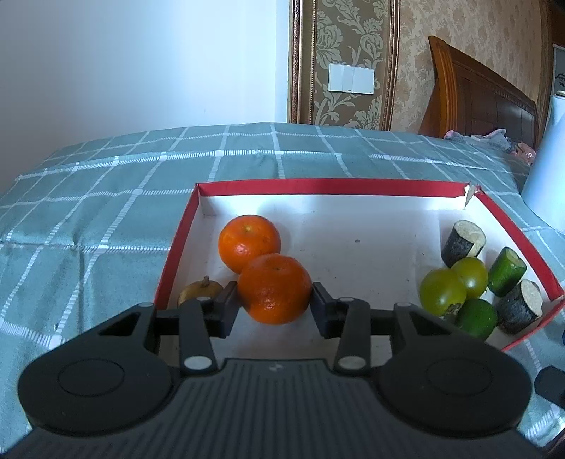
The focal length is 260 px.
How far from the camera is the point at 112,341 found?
0.061 m

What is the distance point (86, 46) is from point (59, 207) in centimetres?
60.4

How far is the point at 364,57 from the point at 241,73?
39.9cm

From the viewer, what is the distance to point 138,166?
0.358 m

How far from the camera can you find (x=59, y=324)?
0.137m

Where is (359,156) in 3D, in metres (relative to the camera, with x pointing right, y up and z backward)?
(0.137, 0.108, -0.401)

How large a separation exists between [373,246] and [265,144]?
278 mm

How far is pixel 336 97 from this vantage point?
742mm

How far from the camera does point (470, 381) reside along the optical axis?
0.042 meters

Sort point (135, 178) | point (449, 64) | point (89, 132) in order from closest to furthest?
1. point (135, 178)
2. point (89, 132)
3. point (449, 64)

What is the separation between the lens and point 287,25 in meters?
0.581

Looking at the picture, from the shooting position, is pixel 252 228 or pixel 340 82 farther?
pixel 340 82

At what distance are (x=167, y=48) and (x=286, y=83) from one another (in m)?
0.371

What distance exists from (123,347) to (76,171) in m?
0.446

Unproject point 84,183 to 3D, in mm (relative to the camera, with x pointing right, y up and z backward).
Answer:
(-290, 61, -322)

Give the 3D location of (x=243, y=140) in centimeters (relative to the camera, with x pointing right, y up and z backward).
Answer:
(-5.4, 14.4, -44.1)

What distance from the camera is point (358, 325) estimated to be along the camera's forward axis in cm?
7.9

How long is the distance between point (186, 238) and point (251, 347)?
9.6 cm

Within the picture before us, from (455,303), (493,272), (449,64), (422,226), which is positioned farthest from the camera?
(449,64)

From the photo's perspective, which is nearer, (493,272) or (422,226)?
(493,272)

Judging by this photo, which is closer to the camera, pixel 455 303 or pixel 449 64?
pixel 455 303

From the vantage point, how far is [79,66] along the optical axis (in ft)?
1.677

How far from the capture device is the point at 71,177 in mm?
339
